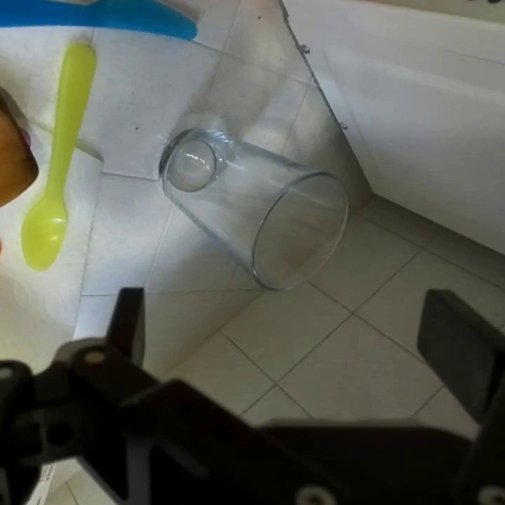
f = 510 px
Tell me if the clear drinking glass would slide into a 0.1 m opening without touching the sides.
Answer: Yes.
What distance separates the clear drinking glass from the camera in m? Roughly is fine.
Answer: 0.36 m.
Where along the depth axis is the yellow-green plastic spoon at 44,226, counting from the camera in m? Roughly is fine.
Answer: 0.36 m.
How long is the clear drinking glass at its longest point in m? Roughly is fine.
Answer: 0.15 m.
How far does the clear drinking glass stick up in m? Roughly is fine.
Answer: 0.13 m.
